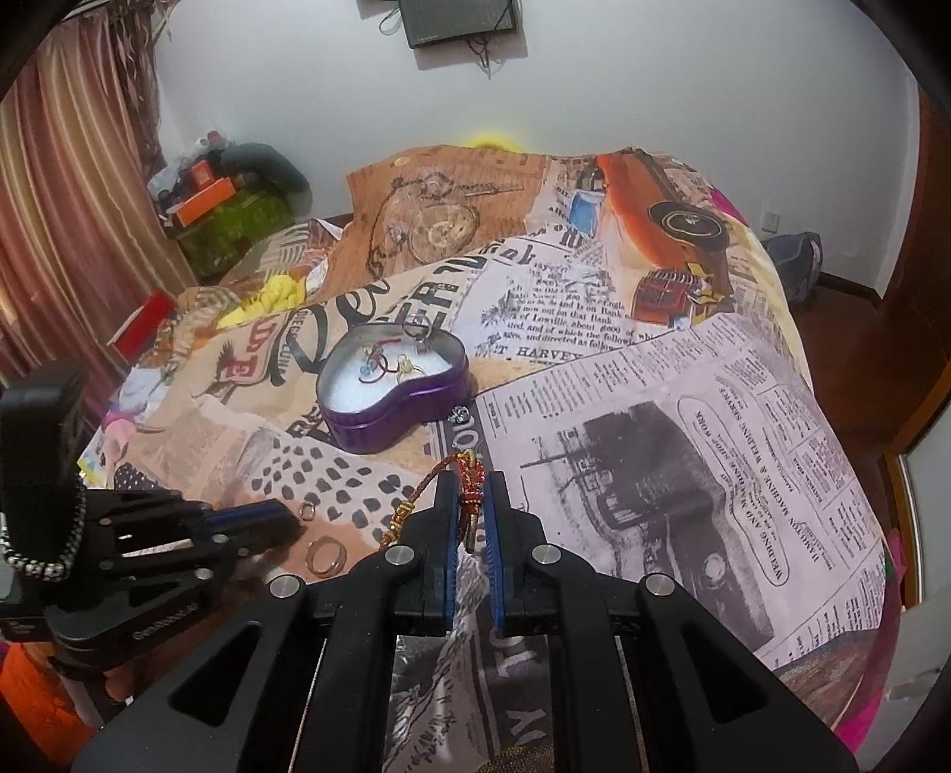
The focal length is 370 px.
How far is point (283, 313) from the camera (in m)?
0.376
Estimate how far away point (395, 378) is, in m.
0.244
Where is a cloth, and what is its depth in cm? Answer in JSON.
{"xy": [684, 417], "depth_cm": 19.8}
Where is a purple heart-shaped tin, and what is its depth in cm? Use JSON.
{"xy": [381, 426], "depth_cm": 21.4}
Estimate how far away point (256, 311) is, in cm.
56.4
